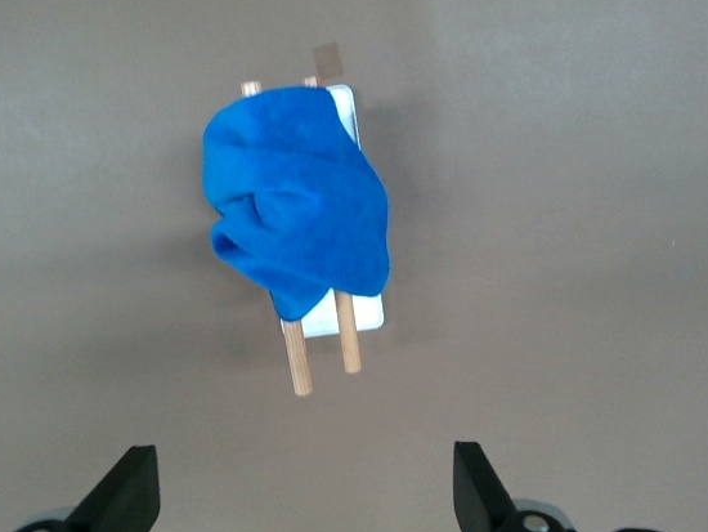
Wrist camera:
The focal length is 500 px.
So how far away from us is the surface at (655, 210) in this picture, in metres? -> Approx. 0.495 m.
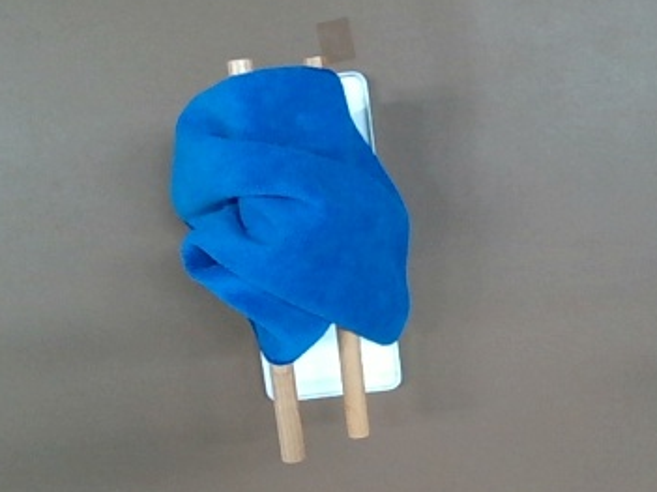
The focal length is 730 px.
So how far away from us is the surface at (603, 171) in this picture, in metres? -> Approx. 0.538 m.
